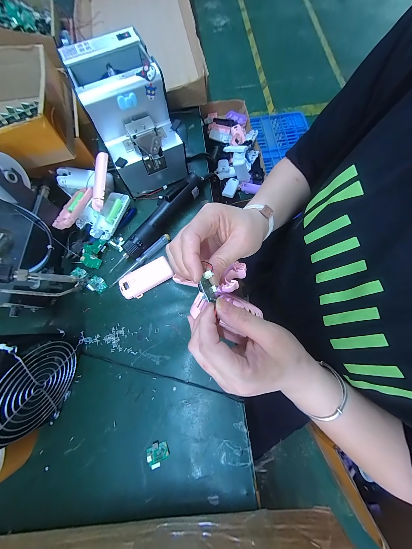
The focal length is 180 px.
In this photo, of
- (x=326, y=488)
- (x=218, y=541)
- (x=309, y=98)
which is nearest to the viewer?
(x=218, y=541)

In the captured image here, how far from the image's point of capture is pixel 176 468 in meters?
0.262

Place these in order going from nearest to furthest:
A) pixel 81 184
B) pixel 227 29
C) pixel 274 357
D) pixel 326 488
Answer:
pixel 274 357 → pixel 81 184 → pixel 326 488 → pixel 227 29

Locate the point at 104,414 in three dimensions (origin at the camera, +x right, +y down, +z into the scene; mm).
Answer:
(-158, 217, 285)

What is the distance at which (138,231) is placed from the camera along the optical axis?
33.1 centimetres

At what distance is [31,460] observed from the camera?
269 mm

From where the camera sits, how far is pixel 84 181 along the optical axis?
36.1 centimetres

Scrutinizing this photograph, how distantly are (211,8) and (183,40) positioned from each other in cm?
183.4

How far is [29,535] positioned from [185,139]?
0.706m

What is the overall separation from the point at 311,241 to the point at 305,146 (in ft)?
0.575

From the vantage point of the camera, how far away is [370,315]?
0.177 metres

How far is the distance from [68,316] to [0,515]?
0.894 ft

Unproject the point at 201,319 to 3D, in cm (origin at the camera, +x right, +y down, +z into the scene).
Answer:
(-0.4, 4.0, 16.3)

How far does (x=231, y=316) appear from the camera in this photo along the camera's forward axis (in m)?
0.165

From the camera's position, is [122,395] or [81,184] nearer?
[122,395]

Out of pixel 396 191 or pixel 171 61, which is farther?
pixel 171 61

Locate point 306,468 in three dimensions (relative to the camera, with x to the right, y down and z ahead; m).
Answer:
(0.443, 0.861, 0.804)

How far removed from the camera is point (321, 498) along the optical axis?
72.6 cm

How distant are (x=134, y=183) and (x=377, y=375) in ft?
1.429

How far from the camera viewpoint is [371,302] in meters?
0.178

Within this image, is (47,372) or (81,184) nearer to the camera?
(47,372)

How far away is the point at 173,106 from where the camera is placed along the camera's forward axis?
0.435 meters

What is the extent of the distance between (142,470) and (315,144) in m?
0.537
